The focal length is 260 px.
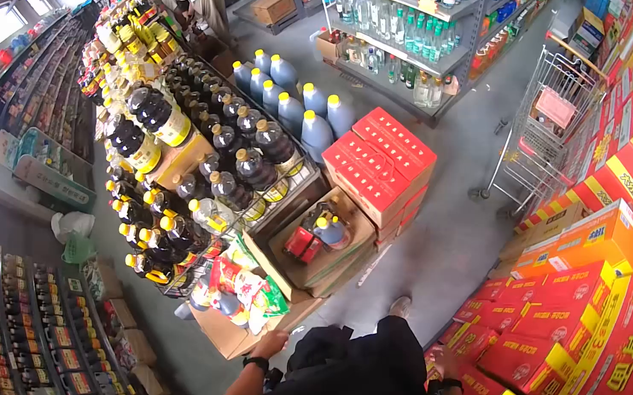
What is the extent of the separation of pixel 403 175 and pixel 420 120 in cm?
122.6

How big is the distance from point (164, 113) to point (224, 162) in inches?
11.33

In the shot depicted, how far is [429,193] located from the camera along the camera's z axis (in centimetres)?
171.2

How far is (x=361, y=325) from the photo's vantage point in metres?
1.373

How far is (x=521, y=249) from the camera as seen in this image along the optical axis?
109.8cm

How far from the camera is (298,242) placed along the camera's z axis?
0.953m

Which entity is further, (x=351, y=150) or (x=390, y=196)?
(x=351, y=150)

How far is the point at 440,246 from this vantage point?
1586 millimetres

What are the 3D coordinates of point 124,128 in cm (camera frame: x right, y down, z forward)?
(-61.6, -21.5, 65.5)

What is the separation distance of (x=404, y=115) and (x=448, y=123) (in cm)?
36.4

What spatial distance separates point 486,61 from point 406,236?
158.1cm

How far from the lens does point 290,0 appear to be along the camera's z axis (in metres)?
2.462

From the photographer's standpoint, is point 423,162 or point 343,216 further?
point 343,216

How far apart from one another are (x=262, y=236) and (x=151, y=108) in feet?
2.100

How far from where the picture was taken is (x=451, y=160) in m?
1.741

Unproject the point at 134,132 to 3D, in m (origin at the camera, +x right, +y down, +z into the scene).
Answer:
(-0.595, -0.209, 0.689)

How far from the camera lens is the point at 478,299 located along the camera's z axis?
4.054 feet

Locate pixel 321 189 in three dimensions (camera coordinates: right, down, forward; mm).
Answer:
(21, -33, 1125)

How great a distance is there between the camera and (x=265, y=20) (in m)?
2.489

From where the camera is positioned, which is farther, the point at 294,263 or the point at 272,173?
the point at 294,263

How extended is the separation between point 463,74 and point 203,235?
193.8 cm
